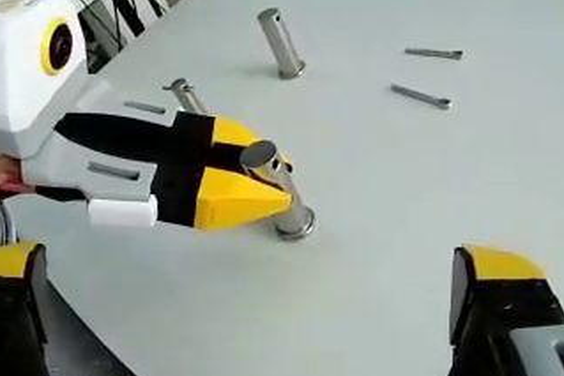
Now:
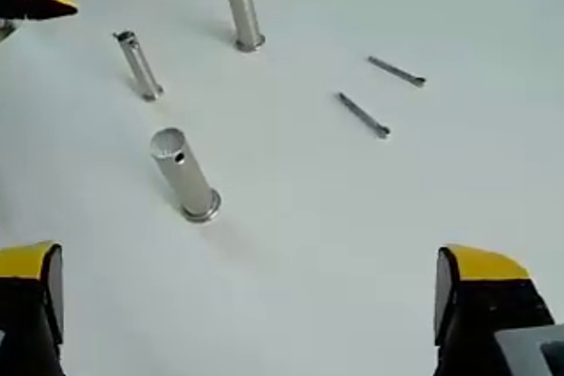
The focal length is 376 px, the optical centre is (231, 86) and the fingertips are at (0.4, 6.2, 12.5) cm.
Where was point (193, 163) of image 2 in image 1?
[287, 177]
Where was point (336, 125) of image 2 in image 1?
[398, 113]
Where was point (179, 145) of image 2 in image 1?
[272, 153]
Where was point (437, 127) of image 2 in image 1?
[488, 86]
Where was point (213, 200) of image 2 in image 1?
[307, 216]
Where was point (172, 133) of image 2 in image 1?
[263, 143]
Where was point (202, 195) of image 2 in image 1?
[296, 212]
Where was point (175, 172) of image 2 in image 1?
[275, 179]
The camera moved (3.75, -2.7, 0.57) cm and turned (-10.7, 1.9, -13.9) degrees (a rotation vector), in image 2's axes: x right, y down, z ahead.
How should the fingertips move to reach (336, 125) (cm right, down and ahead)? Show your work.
Match in image 1: (398, 113)
Lens distortion: too large to triangulate
Depth ~ 24.8 cm
Right of the camera ~ 7.1 cm
Down from the camera ~ 2.7 cm
From the fingertips = (right, down, depth) - fingertips = (7.1, 2.7, 24.8) - (0.4, 6.2, 12.5) = (6.7, -3.5, 12.3) cm
Would closing now pinch that exact spot? no
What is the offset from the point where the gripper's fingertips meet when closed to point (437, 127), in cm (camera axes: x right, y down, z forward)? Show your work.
Match in image 1: (488, 86)
Lens distortion: too large to triangulate
Depth ~ 22.5 cm
Right of the camera ~ 13.8 cm
Down from the camera ~ 2.8 cm
From the fingertips = (right, down, depth) - fingertips = (13.8, 2.8, 22.5) - (0.4, 6.2, 12.5) = (13.4, -3.4, 10.0) cm
Would closing now pinch that exact spot? no
